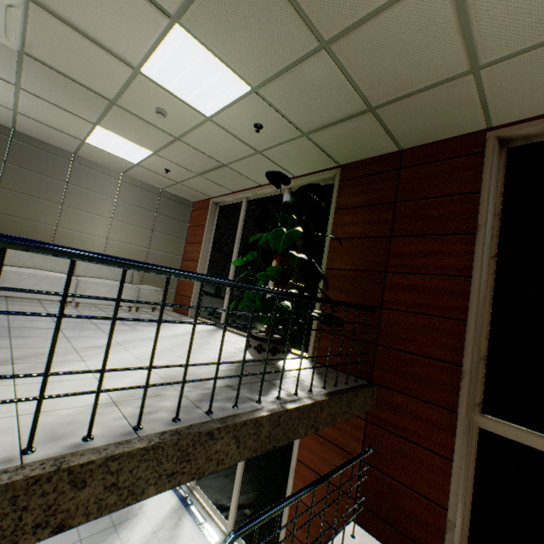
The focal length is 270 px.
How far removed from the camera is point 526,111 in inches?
114

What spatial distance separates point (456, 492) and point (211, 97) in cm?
532

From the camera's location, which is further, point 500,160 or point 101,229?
point 101,229

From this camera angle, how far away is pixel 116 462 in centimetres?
138

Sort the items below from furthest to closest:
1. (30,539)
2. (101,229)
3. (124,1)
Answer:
(101,229), (124,1), (30,539)

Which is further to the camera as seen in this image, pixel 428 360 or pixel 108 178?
pixel 108 178

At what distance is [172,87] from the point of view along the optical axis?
3.43m

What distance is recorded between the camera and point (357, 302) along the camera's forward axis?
13.1 feet

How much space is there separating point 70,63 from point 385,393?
5676 millimetres

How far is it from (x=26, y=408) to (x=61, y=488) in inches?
27.4

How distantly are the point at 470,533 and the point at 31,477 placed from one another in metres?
3.98

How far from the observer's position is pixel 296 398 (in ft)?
8.48

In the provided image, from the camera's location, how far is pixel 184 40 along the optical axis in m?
2.74

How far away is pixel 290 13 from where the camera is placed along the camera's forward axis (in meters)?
2.30

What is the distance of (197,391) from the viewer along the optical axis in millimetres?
2344

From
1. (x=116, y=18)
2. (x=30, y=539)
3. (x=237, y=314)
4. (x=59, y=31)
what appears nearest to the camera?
(x=30, y=539)

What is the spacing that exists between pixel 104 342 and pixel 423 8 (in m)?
4.53

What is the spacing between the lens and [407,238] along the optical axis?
3.65m

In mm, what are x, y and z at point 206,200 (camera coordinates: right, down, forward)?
(-1865, -2033, 7699)

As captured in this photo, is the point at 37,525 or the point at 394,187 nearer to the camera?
the point at 37,525

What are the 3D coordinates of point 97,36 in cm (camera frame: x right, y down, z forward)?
(-184, -248, 286)

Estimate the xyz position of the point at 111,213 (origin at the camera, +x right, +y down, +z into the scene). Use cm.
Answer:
(-393, -143, 667)

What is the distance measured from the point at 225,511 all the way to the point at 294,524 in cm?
390
